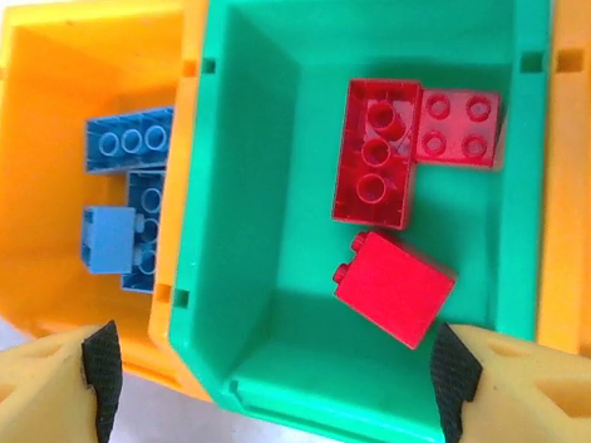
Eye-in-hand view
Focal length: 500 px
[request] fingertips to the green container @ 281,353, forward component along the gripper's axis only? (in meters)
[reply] The green container @ 281,353: 0.100 meters.
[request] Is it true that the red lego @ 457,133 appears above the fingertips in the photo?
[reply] Yep.
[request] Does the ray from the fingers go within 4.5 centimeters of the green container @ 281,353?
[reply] Nope
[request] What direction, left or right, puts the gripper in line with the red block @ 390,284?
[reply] The red block @ 390,284? right.
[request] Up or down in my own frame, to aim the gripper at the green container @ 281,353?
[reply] Move the gripper down.
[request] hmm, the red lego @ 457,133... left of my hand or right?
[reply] right
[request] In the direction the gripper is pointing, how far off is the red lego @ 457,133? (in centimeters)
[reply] 12.2 centimeters.
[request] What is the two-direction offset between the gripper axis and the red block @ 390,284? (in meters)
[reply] The gripper should go 0.047 meters to the right and 0.057 meters down.
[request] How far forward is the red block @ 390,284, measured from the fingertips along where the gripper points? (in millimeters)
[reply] That'd be 88 millimeters.
